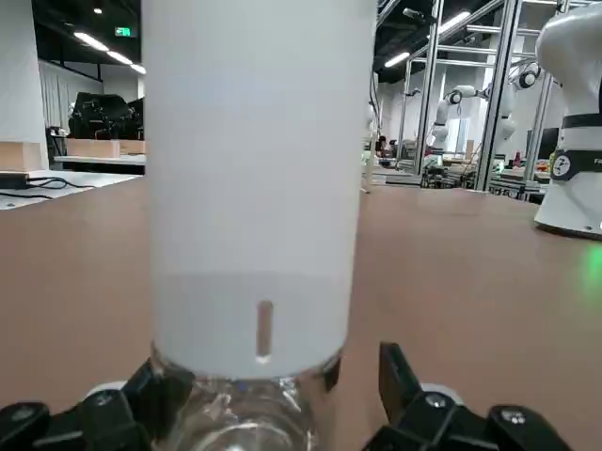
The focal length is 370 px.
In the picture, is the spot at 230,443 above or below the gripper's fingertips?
The spot at 230,443 appears below the gripper's fingertips in the picture.
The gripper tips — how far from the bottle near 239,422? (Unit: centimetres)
5.3 cm from the fingertips.
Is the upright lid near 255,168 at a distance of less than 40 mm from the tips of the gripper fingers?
No
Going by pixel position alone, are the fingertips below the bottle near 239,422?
No.
